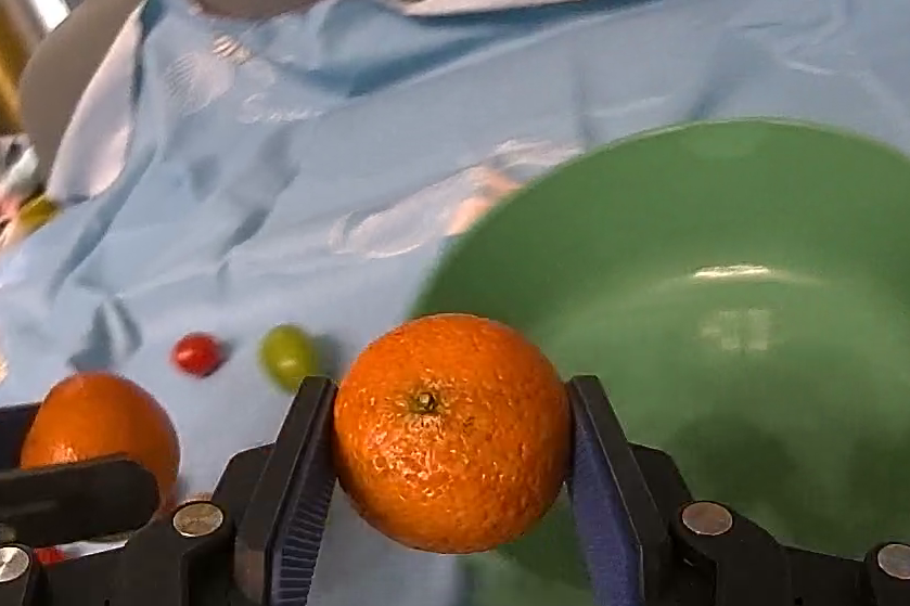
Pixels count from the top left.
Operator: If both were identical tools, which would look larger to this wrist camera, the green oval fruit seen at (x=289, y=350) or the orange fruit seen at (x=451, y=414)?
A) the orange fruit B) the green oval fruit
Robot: A)
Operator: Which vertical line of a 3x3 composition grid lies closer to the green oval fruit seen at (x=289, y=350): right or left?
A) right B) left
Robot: B)
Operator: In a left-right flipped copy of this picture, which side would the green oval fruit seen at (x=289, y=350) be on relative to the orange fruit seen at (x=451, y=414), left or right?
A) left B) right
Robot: B)
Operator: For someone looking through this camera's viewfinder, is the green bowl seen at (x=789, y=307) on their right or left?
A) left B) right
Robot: B)
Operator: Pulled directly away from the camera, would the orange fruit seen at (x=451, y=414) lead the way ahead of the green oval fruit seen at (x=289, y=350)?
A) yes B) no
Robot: B)
